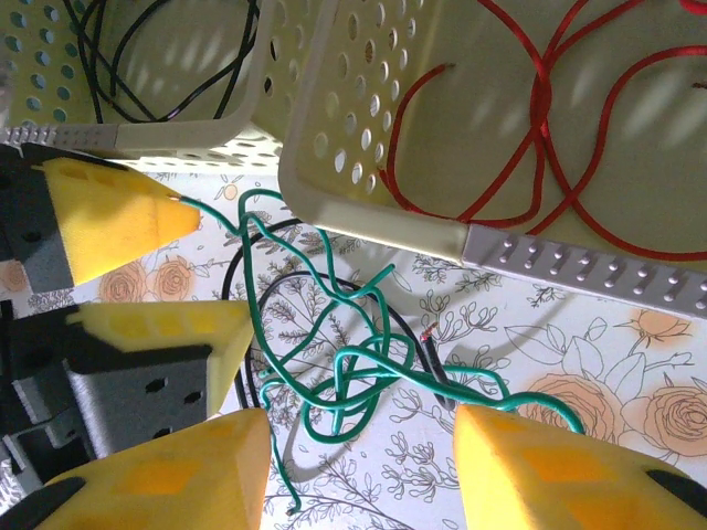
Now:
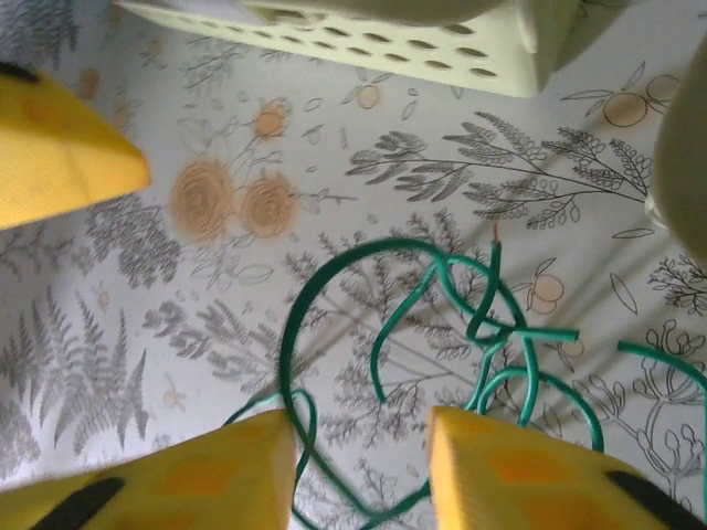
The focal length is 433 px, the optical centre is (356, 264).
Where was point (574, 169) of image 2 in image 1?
hidden
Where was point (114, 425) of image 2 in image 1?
hidden
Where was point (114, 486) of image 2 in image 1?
on the gripper
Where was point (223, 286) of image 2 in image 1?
hidden
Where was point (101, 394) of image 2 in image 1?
hidden
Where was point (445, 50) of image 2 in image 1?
[254, 156]
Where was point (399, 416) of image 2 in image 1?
[287, 409]
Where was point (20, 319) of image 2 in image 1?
out of view
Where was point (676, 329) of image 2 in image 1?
[434, 294]
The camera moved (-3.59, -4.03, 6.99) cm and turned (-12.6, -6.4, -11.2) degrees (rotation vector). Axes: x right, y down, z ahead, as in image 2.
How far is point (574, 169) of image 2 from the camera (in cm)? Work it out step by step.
In image 1: hidden, so can't triangulate
Depth ≈ 13.9 cm
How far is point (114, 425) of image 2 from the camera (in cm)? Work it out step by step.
In image 1: hidden, so can't triangulate
Depth ≈ 24.4 cm
